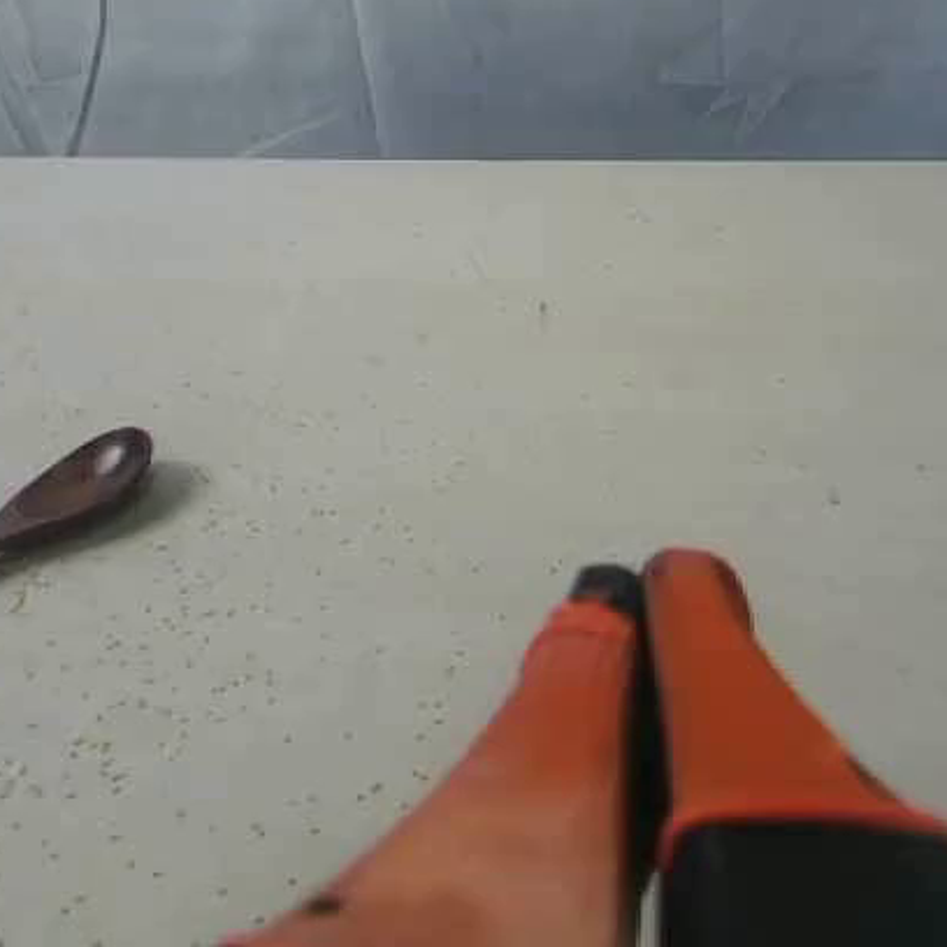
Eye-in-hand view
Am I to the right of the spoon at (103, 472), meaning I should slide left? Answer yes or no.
Yes
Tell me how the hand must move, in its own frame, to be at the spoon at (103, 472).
Left by 18.8 cm, down by 11.4 cm, forward by 27.2 cm
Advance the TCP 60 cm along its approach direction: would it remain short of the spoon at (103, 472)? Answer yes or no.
No
